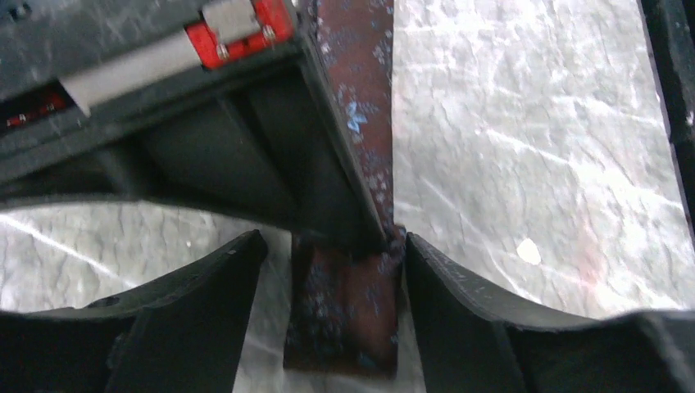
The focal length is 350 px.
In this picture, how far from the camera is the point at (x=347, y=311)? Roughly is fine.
137 millimeters

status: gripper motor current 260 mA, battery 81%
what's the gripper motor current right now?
260 mA

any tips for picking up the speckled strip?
close the fingers gently on its sides near the free end, and watch out for the black part hanging over it.

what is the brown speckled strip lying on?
a pale grey, streaky surface

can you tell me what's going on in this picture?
it's a close-up of a pale grey, streaky surface with some dark objects on and above it. a black plastic-looking thing with red and white parts comes in from the upper left, over a dark reddish-brown speckled strip. two dark gripper fingers show at the bottom, one on each side of the strip's end.

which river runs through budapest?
the danube

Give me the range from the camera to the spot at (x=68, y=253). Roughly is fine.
153 millimeters

